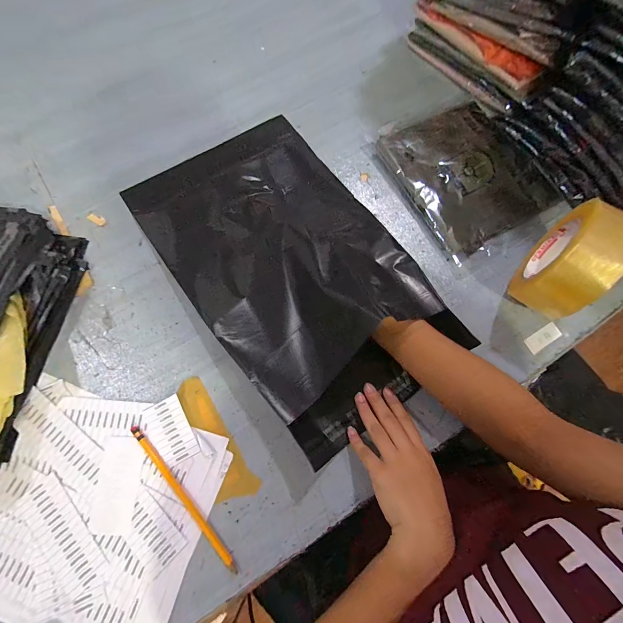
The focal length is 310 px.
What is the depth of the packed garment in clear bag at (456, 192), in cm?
45.9
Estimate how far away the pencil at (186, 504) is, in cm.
33.2
